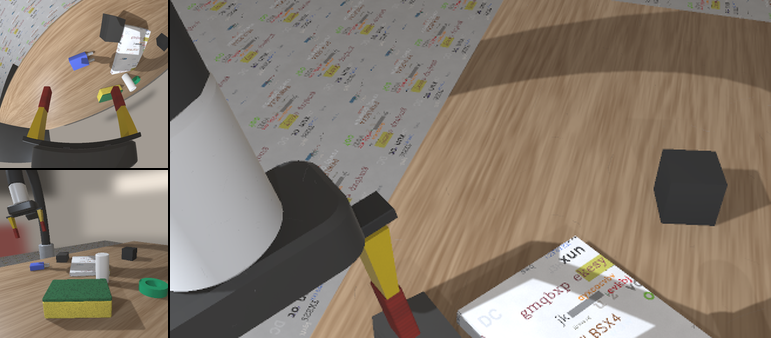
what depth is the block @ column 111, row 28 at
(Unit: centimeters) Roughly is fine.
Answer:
14 cm
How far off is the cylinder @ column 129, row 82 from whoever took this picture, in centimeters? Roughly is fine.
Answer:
31 cm
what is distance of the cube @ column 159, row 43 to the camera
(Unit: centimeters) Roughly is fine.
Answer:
21 cm
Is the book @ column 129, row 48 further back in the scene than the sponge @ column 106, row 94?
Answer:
No
